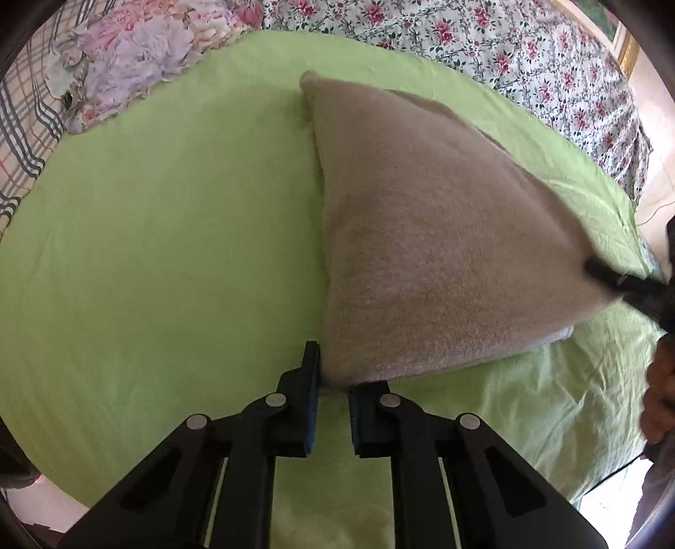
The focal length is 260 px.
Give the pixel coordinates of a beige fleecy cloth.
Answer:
(422, 237)

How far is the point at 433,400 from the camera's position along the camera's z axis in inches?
5.24

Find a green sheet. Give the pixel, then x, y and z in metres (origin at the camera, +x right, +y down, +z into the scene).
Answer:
[169,254], at (-0.105, -0.018, 0.141)

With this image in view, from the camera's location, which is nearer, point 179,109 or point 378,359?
point 378,359

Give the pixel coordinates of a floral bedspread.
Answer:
[506, 51]

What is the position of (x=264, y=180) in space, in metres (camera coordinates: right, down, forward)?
(-0.052, -0.077, 0.181)

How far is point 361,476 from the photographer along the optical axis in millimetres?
99

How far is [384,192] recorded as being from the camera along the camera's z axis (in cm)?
13.1

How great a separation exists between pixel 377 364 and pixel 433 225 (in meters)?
0.075

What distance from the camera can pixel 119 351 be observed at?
10.6cm

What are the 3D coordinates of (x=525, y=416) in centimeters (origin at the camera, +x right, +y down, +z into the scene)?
(13.7, 9.5, 13.1)

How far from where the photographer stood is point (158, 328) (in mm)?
118

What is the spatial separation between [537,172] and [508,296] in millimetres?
392

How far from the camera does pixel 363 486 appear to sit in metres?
0.097

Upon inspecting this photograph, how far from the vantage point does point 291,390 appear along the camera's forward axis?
0.087 metres

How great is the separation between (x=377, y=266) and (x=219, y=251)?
0.310 feet

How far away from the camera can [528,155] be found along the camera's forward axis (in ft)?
1.126

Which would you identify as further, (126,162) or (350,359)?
(126,162)

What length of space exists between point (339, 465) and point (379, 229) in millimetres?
115

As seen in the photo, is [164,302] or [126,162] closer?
[164,302]
